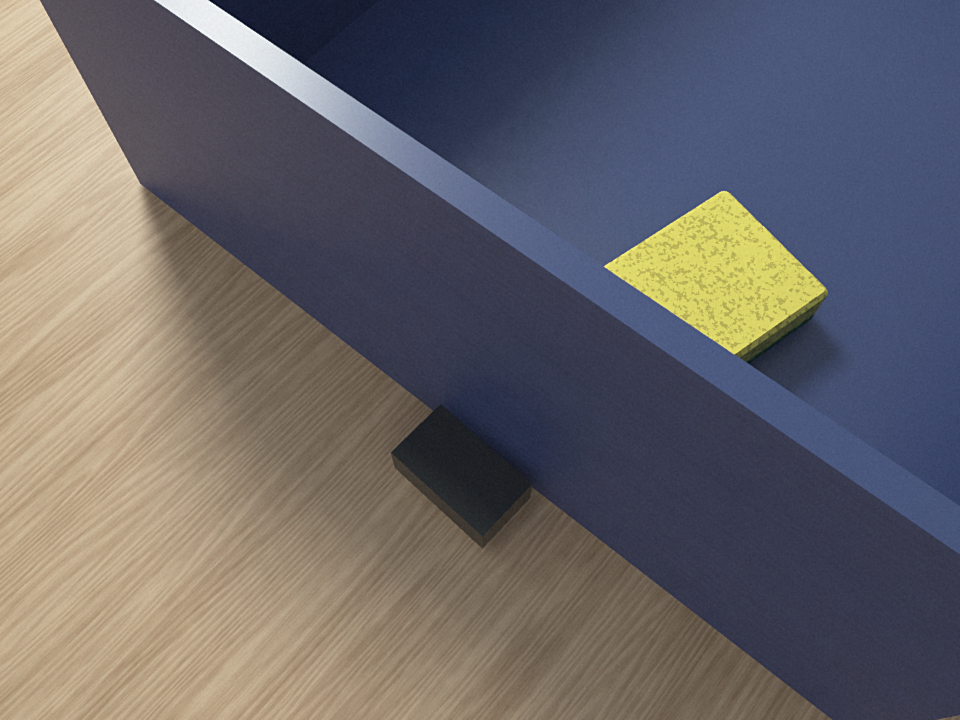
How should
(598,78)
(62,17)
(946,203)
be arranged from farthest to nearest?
(598,78)
(946,203)
(62,17)

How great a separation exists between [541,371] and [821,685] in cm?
15.8

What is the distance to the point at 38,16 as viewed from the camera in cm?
51.0

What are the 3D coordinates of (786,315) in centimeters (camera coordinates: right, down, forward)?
(13.1, -1.9, 39.7)

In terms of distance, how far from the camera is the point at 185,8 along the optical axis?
28.1cm

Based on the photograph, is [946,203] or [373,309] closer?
[373,309]

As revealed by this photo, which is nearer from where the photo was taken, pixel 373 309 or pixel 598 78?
pixel 373 309

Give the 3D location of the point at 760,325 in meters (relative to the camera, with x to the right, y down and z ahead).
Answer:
(0.119, -0.015, 0.395)

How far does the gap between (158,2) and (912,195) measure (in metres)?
0.35

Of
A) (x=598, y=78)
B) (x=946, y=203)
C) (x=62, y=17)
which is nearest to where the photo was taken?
(x=62, y=17)

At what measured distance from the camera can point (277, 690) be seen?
0.36 meters

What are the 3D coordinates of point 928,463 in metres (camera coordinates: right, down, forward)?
(0.190, 0.044, 0.393)

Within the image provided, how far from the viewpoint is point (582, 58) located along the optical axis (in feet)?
1.61

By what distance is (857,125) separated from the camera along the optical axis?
472 millimetres

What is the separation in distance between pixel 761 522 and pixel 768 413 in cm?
5.5

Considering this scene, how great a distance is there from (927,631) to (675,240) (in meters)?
0.21

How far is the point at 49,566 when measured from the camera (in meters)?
0.38

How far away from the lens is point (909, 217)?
17.62 inches

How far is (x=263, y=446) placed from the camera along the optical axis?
400mm

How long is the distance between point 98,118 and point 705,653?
1.277ft

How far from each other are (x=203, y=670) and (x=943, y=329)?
350 millimetres

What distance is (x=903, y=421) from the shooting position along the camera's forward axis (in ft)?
1.32
